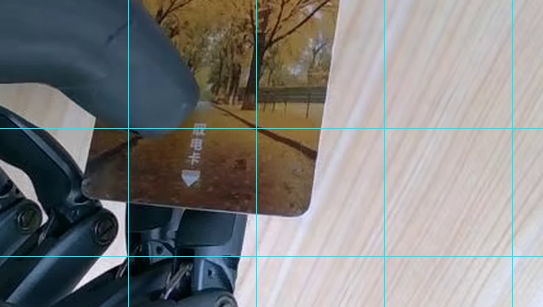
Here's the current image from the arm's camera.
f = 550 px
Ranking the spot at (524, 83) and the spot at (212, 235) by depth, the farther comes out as the spot at (524, 83).
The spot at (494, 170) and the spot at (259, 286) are 114 mm apart.
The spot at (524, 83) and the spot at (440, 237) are 73 mm apart.
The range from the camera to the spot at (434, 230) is 255 mm.
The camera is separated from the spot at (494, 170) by 253 mm.
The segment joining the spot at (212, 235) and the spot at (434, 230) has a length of 157 mm.
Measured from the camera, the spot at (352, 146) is 225 mm away.
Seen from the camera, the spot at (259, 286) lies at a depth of 234 mm.
